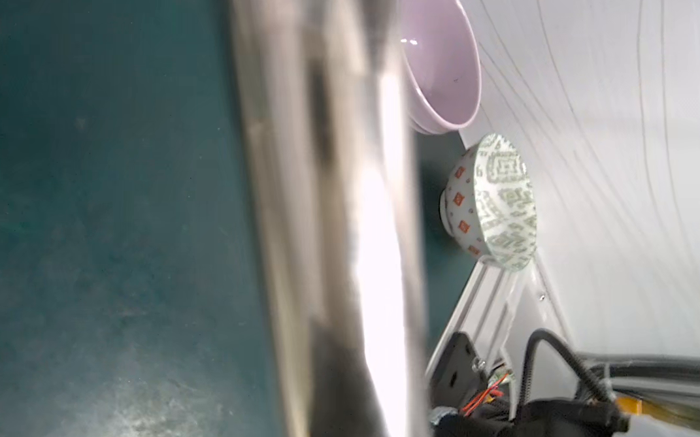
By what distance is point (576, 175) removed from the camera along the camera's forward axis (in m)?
0.474

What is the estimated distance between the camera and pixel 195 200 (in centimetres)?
23.3

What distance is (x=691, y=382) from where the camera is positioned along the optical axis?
51.5 centimetres

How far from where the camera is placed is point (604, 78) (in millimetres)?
413

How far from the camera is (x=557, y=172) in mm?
483

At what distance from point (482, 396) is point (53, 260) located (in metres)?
0.363

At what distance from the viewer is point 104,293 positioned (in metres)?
0.198

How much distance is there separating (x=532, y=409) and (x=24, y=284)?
0.281 m

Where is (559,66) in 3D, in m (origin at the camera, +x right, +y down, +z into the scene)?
(0.203, -0.138, 0.426)

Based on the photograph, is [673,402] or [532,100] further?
[673,402]

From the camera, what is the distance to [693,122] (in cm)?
39.6

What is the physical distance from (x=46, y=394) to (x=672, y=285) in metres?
0.574

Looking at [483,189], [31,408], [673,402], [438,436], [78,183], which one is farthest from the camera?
[673,402]

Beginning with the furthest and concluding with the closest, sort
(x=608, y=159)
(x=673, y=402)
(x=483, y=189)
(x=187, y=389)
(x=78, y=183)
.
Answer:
(x=673, y=402) → (x=608, y=159) → (x=483, y=189) → (x=187, y=389) → (x=78, y=183)

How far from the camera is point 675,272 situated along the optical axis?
18.71 inches

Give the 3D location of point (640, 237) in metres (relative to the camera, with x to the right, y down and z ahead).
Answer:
(0.318, 0.020, 0.475)

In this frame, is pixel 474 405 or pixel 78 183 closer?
pixel 78 183

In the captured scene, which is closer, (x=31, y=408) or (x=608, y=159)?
(x=31, y=408)

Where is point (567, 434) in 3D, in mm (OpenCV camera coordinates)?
(130, 121, 258)

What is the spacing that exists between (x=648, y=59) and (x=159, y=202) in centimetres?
41.5

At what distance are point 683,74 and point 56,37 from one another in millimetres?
460

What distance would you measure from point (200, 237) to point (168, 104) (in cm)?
6.6

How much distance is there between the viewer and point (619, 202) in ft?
1.530
